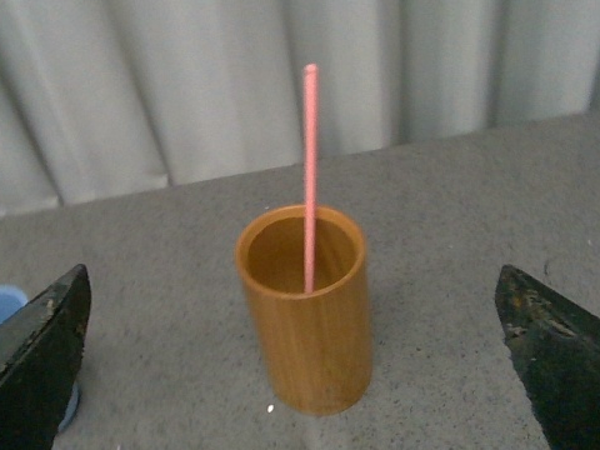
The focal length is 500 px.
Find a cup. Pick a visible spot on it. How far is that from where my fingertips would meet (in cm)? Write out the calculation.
Where the fingertips would meet: at (281, 277), depth ≈ 10.0 cm
Cup: at (313, 334), depth ≈ 29.8 cm
Forward = object depth - fingertip depth = 29.8 - 10.0 = 19.8 cm
Right of the fingertips ≈ 3.4 cm
Down from the fingertips ≈ 7.9 cm
Straight-line distance = √(forward² + right² + down²) = √(19.8² + 3.4² + 7.9²) = 21.6 cm
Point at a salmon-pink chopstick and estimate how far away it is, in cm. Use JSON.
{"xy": [310, 71], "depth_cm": 31.6}
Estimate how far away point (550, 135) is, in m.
0.565
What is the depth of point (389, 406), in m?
0.350
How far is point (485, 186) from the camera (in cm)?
51.6
